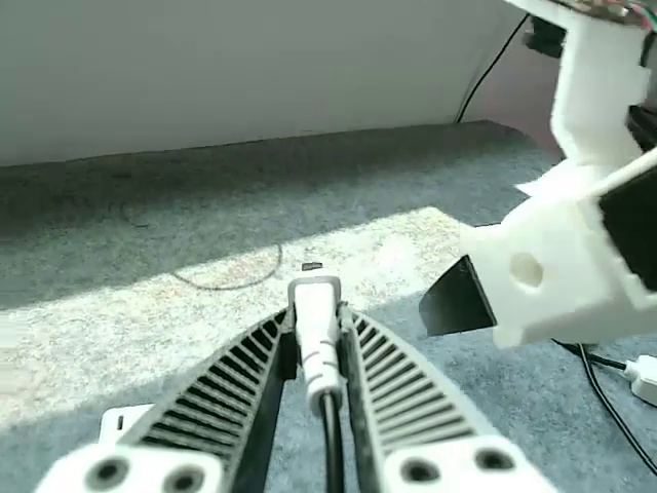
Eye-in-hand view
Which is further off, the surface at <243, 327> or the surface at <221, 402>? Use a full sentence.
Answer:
Given the surface at <243, 327> and the surface at <221, 402>, the farther one from the lens is the surface at <243, 327>.
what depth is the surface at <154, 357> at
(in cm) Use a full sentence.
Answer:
The camera sees the surface at <154, 357> at a depth of 26.7 centimeters.
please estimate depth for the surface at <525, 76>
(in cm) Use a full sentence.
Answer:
By my estimate, the surface at <525, 76> is 71.4 centimeters from the camera.
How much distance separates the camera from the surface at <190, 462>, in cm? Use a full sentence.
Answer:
The range from the camera to the surface at <190, 462> is 7.1 centimeters.
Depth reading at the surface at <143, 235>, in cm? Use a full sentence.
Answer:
From where the picture was taken, the surface at <143, 235> is about 34.8 centimeters away.
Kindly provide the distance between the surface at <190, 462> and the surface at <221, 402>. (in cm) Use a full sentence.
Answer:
The estimated distance from the surface at <221, 402> to the surface at <190, 462> is 2.0 centimeters.
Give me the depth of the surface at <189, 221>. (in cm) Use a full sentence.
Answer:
In camera coordinates, the surface at <189, 221> has a depth of 37.3 centimeters.
